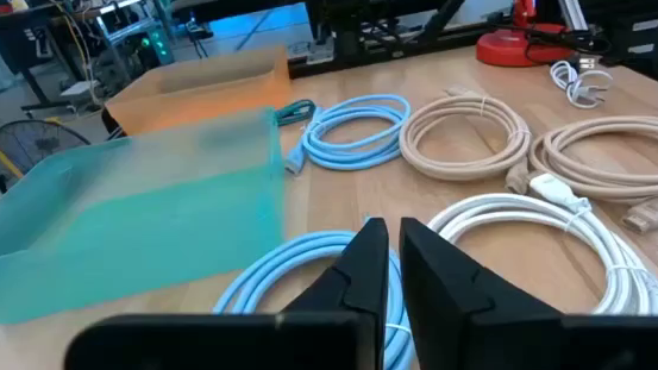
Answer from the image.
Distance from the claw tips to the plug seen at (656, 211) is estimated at twenty-six centimetres.
